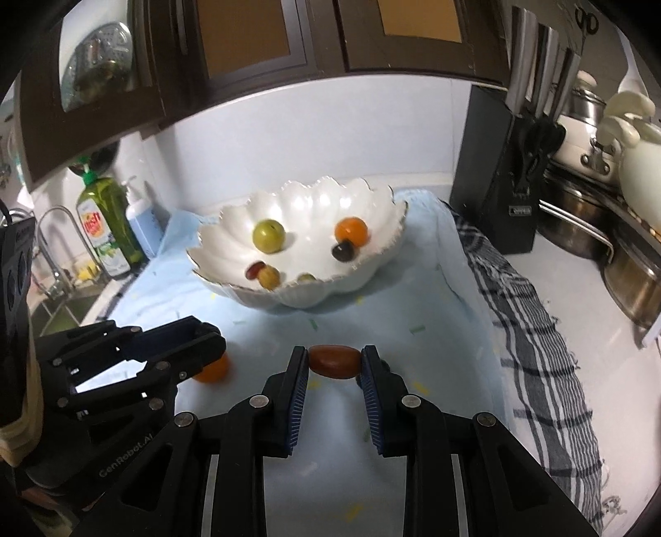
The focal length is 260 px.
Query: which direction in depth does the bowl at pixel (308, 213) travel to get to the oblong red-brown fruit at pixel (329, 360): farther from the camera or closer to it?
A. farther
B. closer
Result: B
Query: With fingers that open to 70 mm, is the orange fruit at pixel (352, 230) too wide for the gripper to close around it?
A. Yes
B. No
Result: B
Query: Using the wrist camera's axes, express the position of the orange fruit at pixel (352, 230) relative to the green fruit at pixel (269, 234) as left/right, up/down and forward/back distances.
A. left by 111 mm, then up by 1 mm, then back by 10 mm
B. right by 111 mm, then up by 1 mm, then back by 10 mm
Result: B
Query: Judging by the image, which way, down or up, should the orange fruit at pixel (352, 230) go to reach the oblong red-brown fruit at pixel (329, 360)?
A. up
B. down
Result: B
